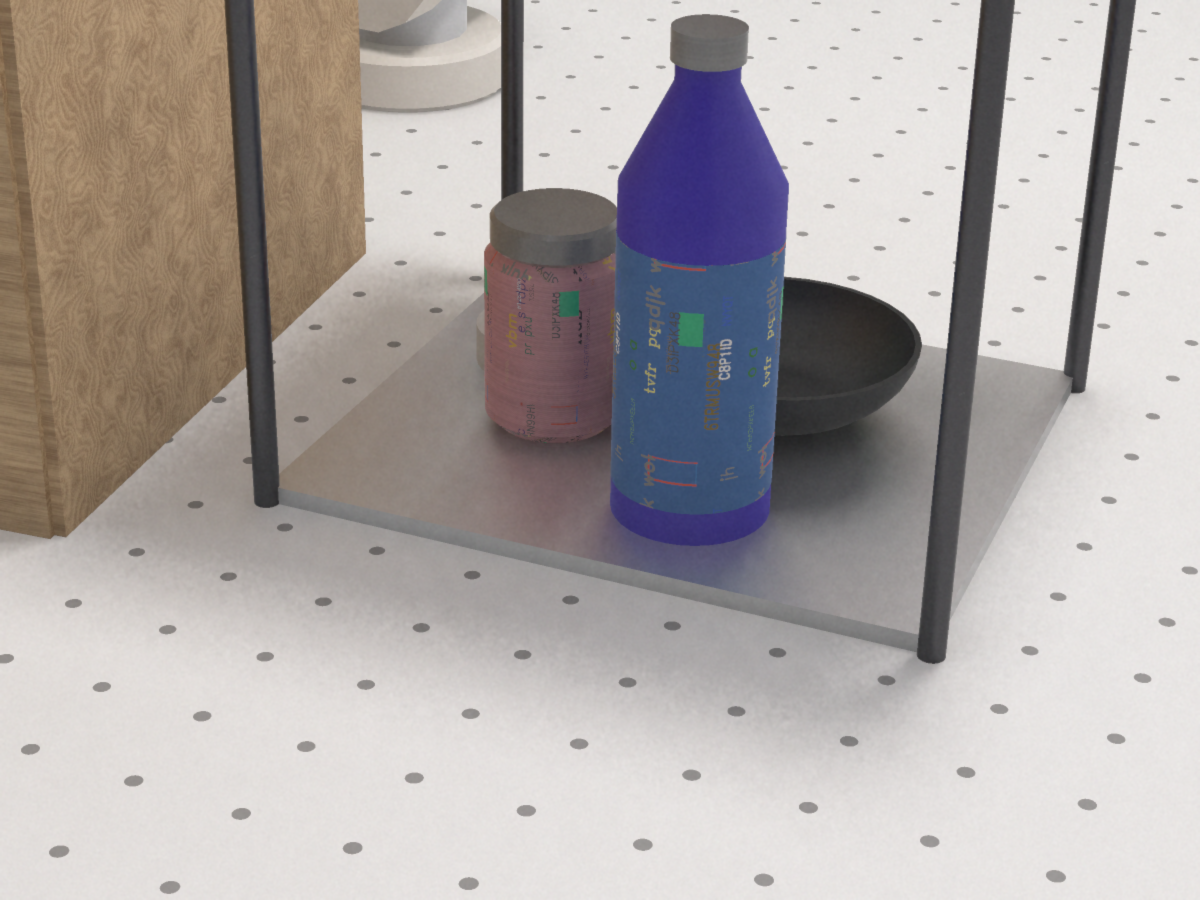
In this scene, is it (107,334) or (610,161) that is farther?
(610,161)

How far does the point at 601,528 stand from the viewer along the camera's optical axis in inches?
38.28

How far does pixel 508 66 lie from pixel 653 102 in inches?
12.51

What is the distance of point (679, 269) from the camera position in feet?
2.965

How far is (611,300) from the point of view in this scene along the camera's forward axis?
1.012 meters

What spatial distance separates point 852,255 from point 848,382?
7.16 inches

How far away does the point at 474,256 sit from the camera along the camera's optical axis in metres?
1.240

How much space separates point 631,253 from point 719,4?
2.506 ft

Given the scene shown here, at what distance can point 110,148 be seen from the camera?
0.956 m

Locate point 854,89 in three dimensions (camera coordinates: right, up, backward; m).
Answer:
(0.162, 0.230, -1.486)

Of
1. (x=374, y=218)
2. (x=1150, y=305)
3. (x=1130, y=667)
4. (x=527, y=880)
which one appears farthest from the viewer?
(x=374, y=218)

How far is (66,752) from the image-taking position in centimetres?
84.0

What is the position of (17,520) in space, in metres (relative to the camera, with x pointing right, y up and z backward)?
(-0.244, -0.029, -0.973)

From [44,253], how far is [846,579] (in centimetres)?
34.5

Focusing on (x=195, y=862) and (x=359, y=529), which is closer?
(x=195, y=862)

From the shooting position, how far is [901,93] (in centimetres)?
148.1

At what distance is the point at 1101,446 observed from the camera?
1062mm
